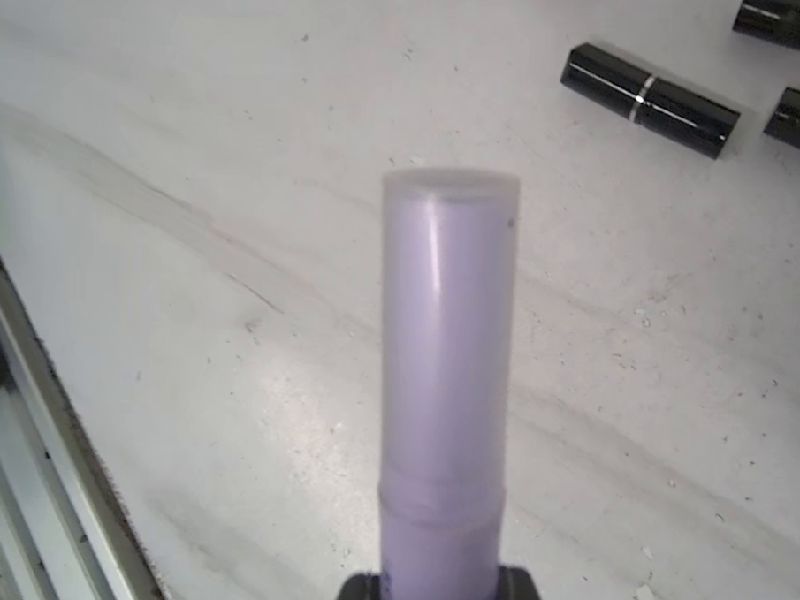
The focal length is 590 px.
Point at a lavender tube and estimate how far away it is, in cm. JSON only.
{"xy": [451, 211], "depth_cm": 6.8}
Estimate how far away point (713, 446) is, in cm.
23.9
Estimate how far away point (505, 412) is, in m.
0.08
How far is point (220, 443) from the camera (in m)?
0.30
